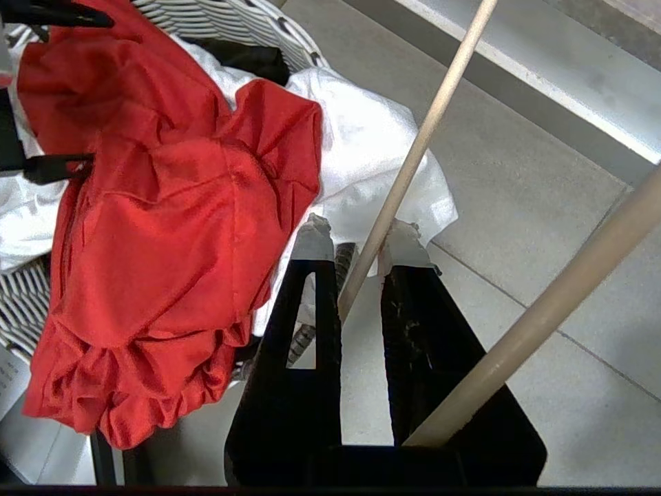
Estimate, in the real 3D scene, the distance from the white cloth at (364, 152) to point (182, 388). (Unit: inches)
My estimate is 8.2 inches.

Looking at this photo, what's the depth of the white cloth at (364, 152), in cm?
I'd say 31.6 centimetres.

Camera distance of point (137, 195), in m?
It's 0.281 metres away.

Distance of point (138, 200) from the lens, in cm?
Maybe 28.0 centimetres.

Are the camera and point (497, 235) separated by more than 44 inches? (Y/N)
N.

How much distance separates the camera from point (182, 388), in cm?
Its depth is about 30.7 centimetres.

